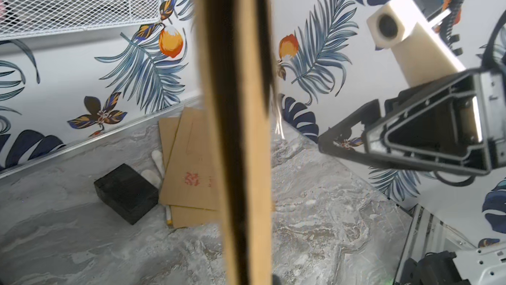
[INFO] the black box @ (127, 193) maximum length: 109 millimetres.
